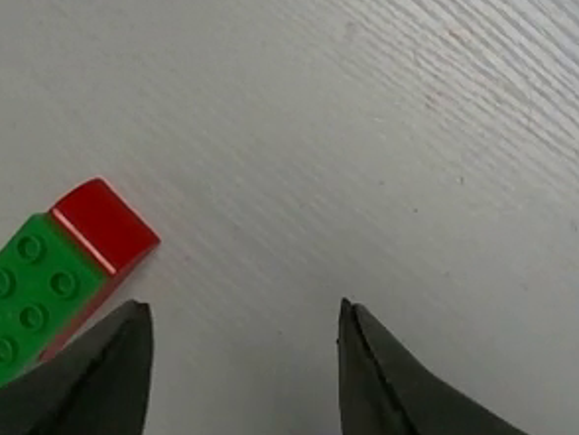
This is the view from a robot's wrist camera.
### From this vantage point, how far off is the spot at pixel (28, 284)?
About 248 millimetres

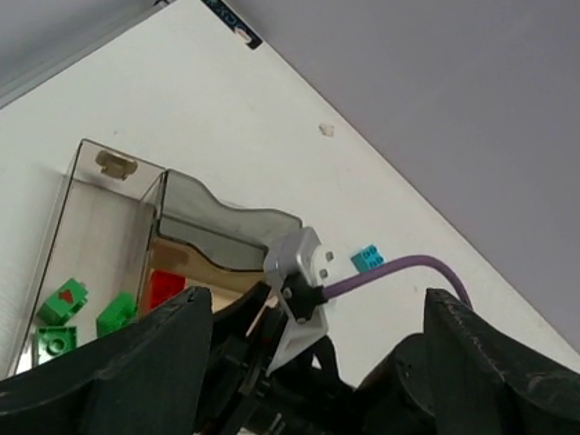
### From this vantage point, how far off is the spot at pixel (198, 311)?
About 137 millimetres

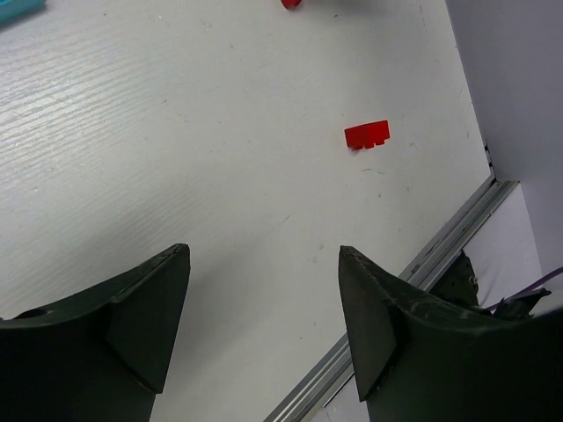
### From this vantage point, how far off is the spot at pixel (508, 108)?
About 511 millimetres

